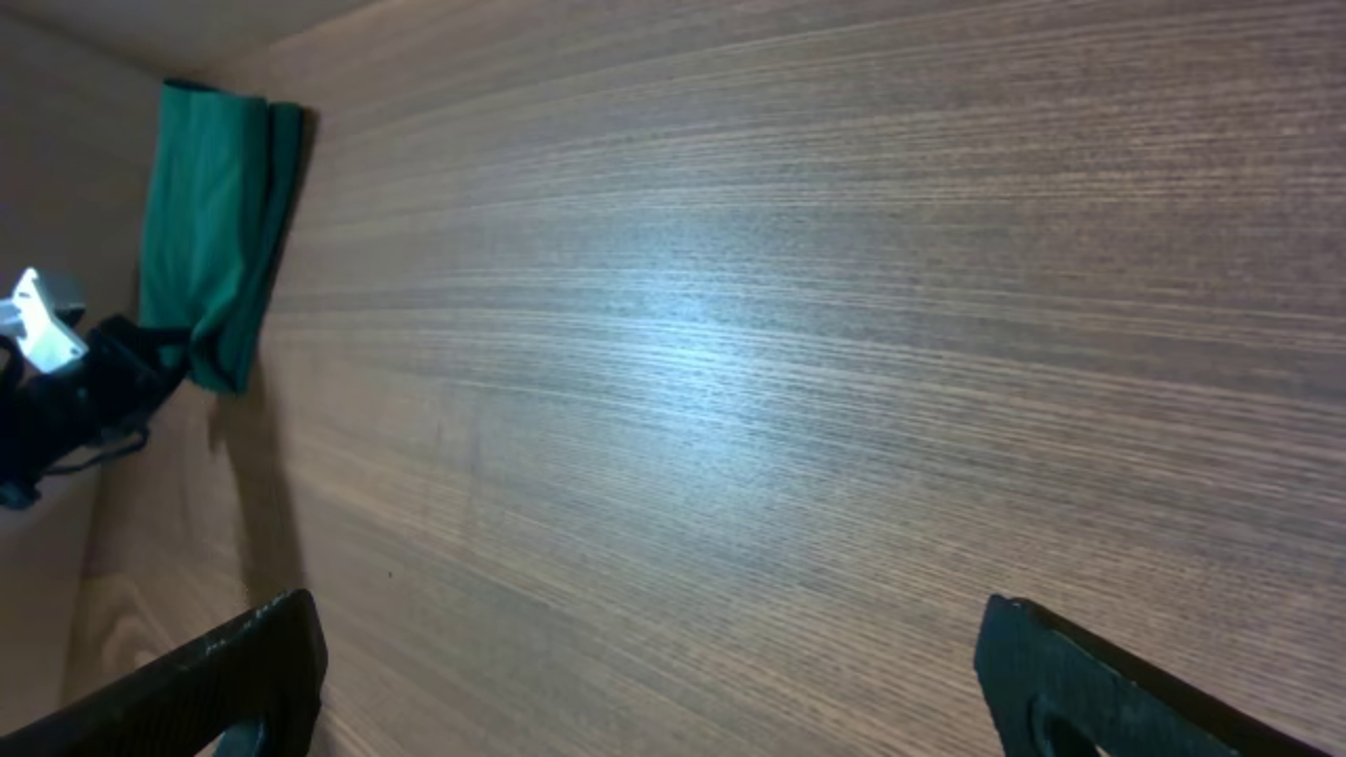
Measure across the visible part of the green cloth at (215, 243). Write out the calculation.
Actual size ≈ 23.9 cm
Endpoints: (197, 380), (235, 95)
Size in pixels = √((235 - 197)² + (380 - 95)²) = 288 px
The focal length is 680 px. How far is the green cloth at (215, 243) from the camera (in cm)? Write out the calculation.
Distance from the camera = focal length · actual size / size in pixels = 680 · 23.9 / 288 = 56.4 cm
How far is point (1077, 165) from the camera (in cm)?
23.0
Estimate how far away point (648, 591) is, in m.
0.31
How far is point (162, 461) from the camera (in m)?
0.68
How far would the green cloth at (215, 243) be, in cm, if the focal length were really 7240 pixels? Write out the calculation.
Distance from the camera = focal length · actual size / size in pixels = 7240 · 23.9 / 288 = 600.8 cm
